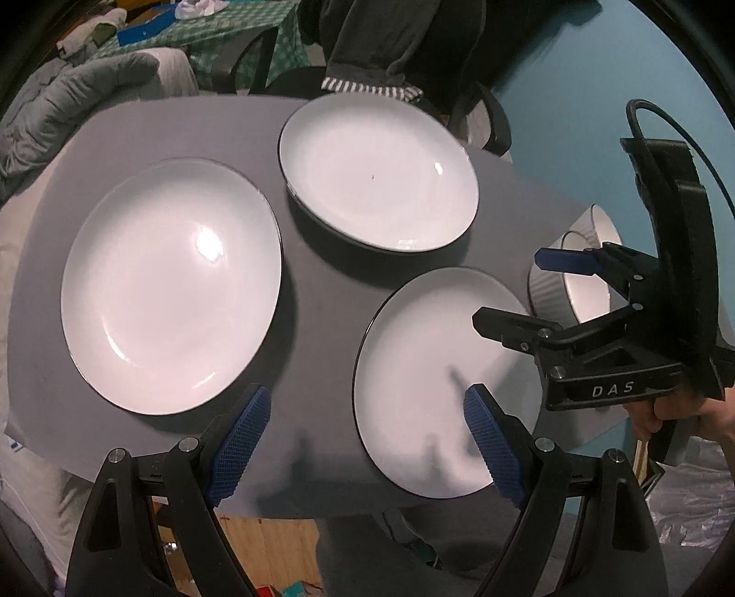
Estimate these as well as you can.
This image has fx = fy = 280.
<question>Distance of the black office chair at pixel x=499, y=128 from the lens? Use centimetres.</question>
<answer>42.5 centimetres</answer>
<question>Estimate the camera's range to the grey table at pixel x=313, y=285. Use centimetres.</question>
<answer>19.9 centimetres</answer>
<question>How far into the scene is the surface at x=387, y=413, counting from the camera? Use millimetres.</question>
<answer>185 millimetres</answer>
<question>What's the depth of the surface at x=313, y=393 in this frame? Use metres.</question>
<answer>0.185 metres</answer>
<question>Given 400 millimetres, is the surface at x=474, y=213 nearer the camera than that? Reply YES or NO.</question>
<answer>YES</answer>
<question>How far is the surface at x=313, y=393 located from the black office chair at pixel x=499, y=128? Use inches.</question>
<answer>22.1 inches</answer>
